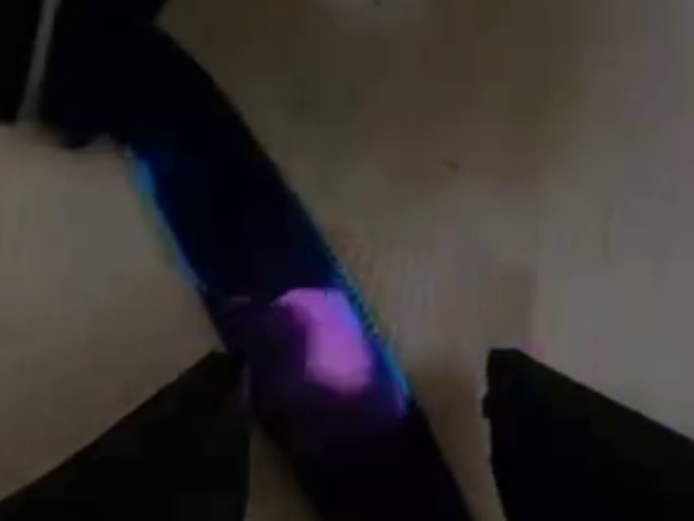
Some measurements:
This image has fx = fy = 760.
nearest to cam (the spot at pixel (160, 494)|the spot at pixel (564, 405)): The spot at pixel (160, 494).
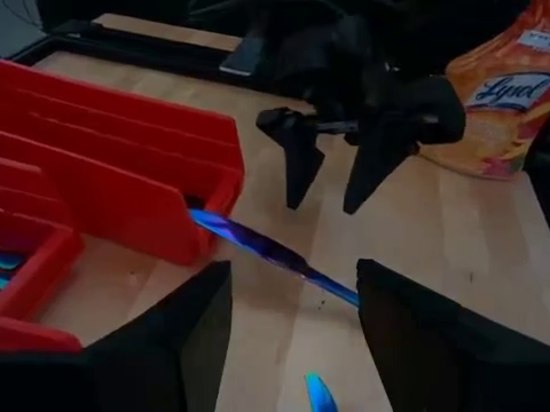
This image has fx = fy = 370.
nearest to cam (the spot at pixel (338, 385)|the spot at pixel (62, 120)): The spot at pixel (338, 385).
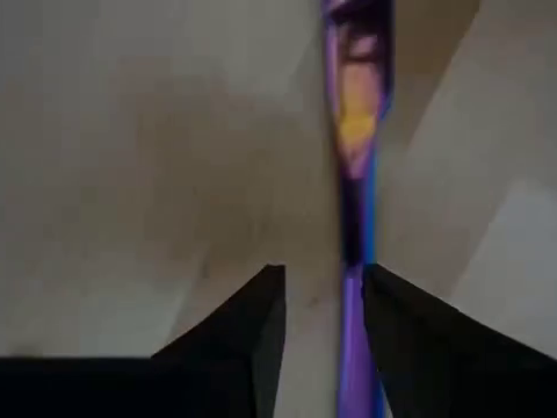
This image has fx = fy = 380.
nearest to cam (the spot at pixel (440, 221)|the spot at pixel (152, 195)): The spot at pixel (152, 195).
